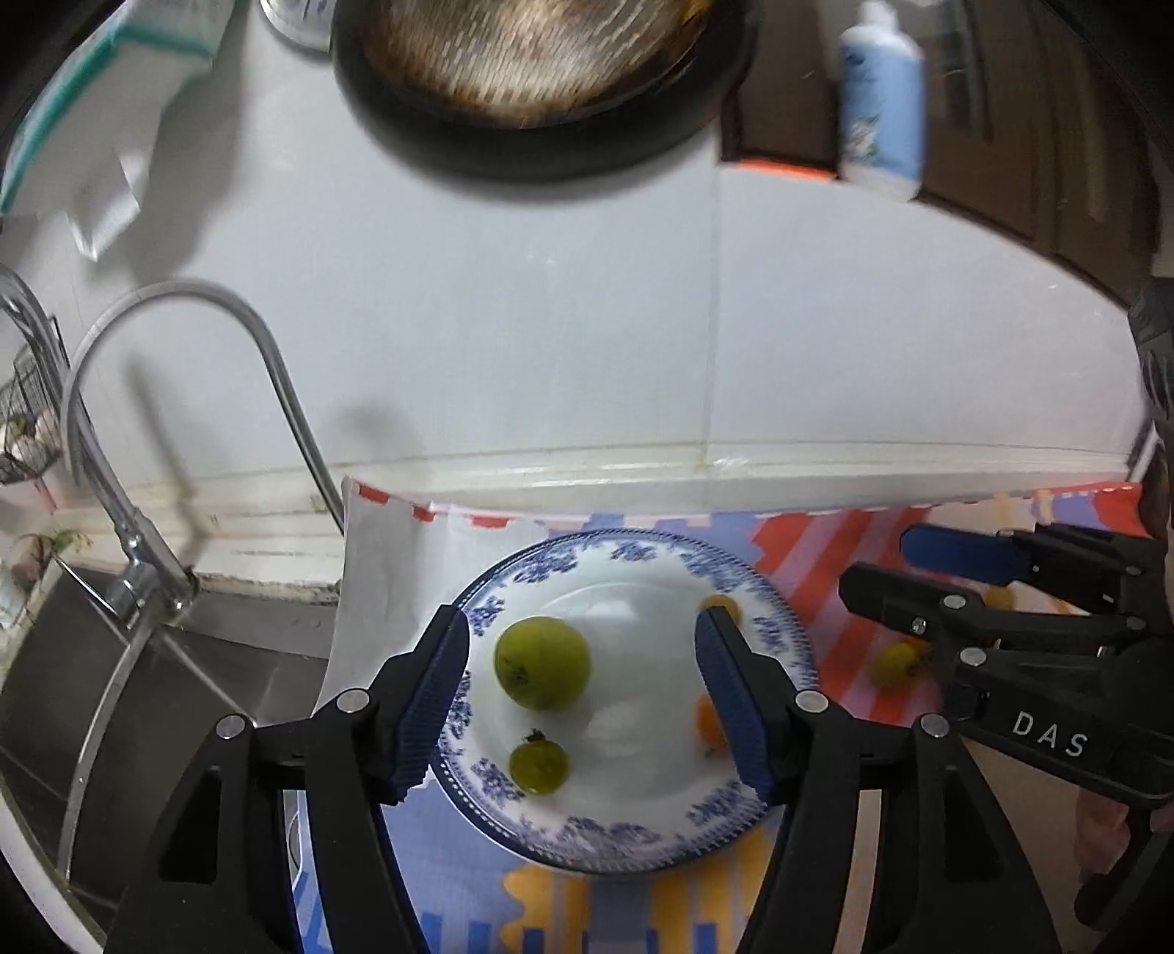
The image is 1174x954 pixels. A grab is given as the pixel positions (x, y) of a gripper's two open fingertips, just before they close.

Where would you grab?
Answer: [[476, 707], [608, 638]]

